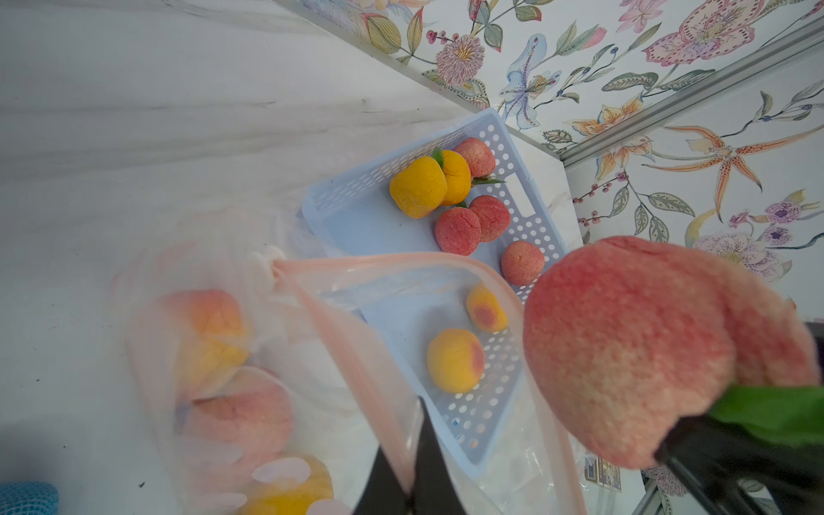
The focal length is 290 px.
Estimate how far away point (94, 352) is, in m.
0.179
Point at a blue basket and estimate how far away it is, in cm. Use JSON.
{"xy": [353, 215], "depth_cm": 31.1}
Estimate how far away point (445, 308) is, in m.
0.354
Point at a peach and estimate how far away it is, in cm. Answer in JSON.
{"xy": [473, 149], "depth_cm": 38.2}
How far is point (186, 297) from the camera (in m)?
0.197
